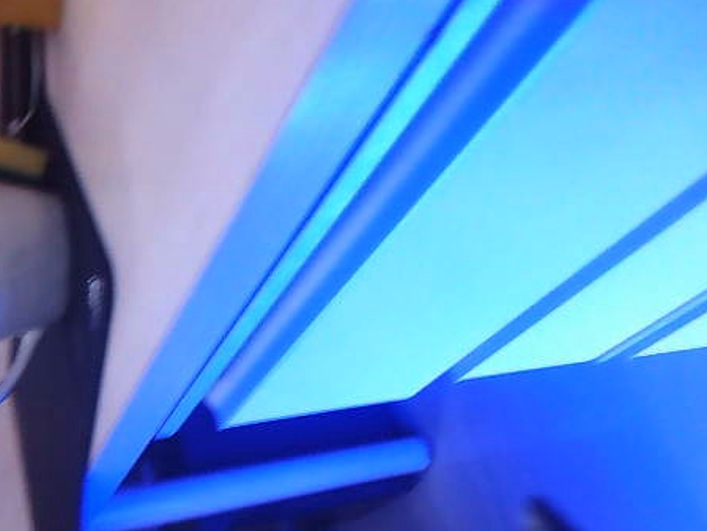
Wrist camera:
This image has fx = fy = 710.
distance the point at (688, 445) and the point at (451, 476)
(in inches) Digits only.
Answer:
19.2
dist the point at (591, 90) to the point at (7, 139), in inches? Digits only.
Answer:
15.5
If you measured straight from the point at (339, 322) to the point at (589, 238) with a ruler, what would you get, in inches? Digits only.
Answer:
4.6
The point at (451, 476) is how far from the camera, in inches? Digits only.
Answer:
52.0
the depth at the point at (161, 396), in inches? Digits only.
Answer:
12.4
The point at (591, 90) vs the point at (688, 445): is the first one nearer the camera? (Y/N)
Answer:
Y
